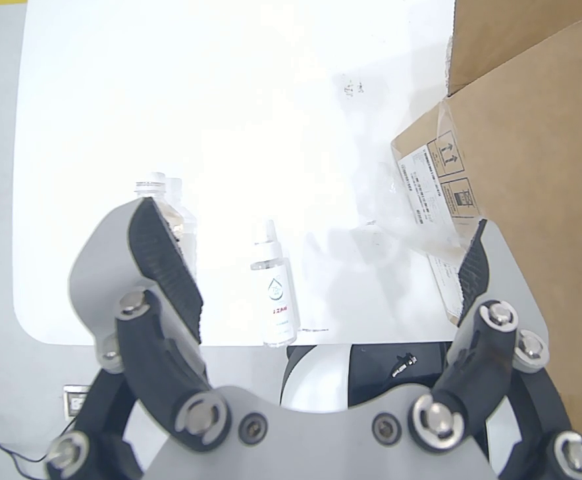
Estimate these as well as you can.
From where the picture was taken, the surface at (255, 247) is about 35.5 cm away.
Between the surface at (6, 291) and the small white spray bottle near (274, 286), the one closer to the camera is the small white spray bottle near (274, 286).
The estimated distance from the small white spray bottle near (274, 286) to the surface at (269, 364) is 67.0 cm.
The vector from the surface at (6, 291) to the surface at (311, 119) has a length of 113.0 cm.
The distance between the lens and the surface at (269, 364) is 94.2 cm.
